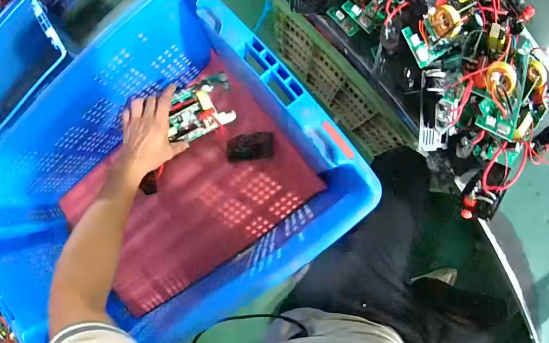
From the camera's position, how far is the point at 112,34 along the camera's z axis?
0.38m

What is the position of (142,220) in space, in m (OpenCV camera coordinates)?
(-0.277, 0.109, 0.664)

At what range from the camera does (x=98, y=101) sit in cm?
49.0

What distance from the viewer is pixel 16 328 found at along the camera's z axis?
0.39m

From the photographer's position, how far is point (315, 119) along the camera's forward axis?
36.7cm

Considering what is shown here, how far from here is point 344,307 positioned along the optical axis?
53.0cm

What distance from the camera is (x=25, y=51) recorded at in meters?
0.98

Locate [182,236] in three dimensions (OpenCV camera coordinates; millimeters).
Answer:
(-187, 138, 666)

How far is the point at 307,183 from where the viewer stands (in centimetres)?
65.0

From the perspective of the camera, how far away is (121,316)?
2.104 ft

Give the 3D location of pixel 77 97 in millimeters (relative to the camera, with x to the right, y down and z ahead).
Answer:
(-304, -113, 443)

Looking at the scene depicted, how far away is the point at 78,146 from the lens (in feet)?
1.80

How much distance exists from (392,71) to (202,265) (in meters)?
0.52
